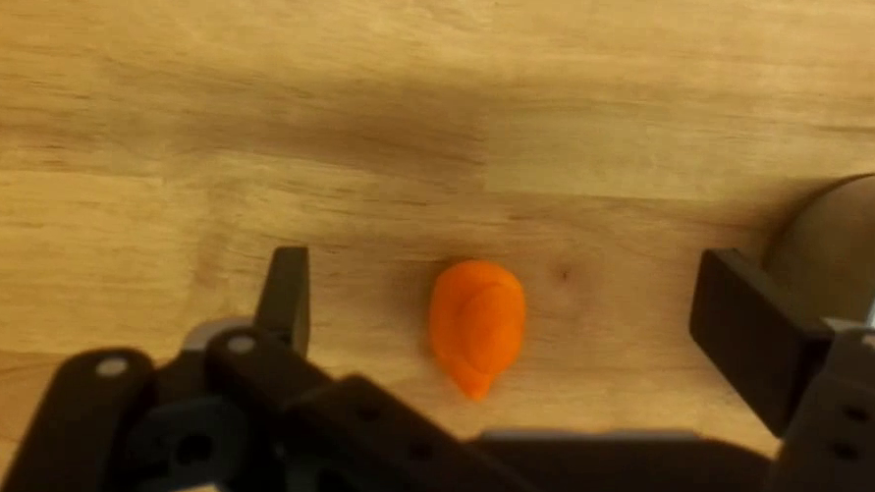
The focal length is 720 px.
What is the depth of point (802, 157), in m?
0.278
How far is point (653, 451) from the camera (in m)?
0.093
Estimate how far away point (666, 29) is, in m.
0.271
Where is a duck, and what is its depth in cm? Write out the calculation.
Location: (479, 324)
Opposite edges: (469, 398), (481, 260)
Size in pixels = √((481 - 469)² + (398 - 260)²) = 139 px
Real size ≈ 5.3 cm
Distance = focal length · real size / size in pixels = 720 · 5.3 / 139 = 27.5 cm
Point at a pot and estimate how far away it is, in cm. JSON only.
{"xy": [845, 243], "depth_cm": 24.4}
